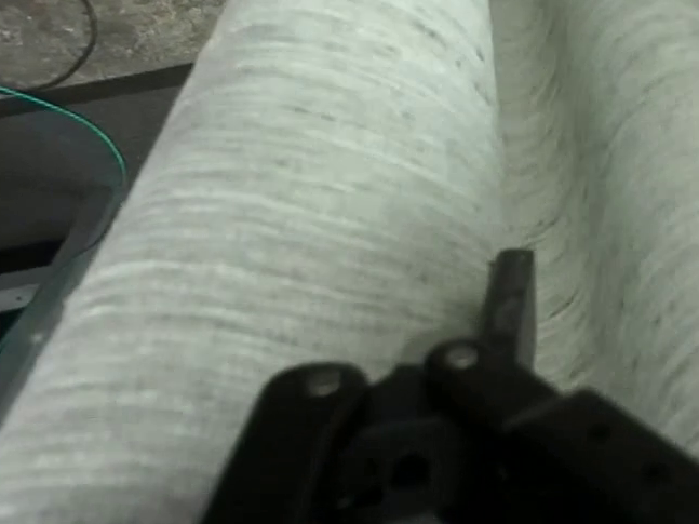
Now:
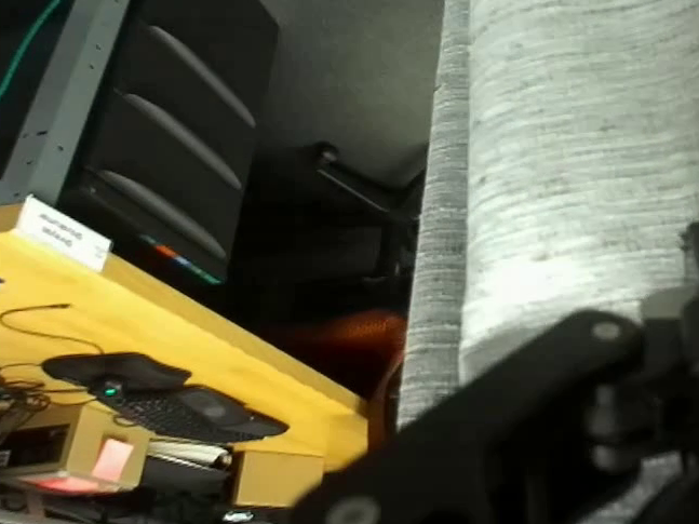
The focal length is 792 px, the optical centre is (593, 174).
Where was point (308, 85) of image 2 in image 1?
hidden
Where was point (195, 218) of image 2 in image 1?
out of view
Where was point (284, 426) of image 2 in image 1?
out of view
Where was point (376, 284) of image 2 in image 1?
out of view
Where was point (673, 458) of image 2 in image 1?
on the gripper
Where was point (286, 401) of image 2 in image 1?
out of view
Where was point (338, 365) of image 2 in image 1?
out of view
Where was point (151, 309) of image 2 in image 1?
out of view
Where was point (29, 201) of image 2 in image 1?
out of view
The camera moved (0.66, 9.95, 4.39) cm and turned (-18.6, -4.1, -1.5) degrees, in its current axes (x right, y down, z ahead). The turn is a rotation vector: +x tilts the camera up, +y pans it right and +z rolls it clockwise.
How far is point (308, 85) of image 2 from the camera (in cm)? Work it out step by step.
In image 1: hidden, so can't triangulate
Depth by eye ≈ 209.8 cm
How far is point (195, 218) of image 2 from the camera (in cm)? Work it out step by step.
In image 1: out of view, so can't triangulate
Depth by eye ≈ 145.7 cm
